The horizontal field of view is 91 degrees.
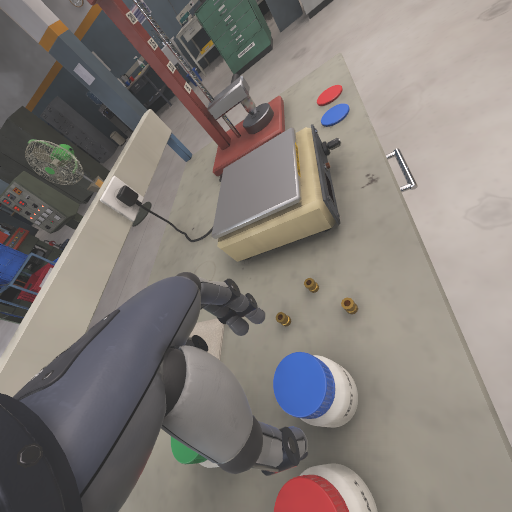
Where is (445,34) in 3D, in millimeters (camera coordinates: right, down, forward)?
(1327, -1551, 1765)

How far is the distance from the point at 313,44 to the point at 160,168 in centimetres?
275.4

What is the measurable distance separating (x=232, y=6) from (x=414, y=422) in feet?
15.844

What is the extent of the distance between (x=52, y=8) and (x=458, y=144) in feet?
27.460

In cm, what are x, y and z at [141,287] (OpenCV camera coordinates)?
(-112.5, 31.0, 247.6)

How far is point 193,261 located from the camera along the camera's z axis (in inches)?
22.17

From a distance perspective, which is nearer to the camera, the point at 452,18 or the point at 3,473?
the point at 3,473

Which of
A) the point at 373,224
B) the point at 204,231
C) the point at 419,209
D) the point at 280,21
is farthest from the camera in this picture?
the point at 280,21

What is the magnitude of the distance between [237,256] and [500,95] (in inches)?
68.83

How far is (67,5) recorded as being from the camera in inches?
213.09

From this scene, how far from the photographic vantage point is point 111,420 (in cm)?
6.3

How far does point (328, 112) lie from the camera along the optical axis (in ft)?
1.766

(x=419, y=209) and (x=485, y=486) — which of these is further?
(x=419, y=209)

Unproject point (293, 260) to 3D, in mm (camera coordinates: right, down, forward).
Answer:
(59, 7, 398)

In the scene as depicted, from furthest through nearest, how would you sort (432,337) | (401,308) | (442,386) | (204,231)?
(204,231) → (401,308) → (432,337) → (442,386)

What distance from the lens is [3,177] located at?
570.6cm

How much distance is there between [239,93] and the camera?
1.929 ft

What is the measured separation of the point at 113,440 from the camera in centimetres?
6.2

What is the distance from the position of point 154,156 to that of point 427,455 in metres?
0.836

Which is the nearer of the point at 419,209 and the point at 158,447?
the point at 158,447

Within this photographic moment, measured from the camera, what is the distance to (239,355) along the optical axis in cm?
36.7

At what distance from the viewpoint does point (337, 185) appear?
42.4cm

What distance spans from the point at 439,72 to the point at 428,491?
2.225 m
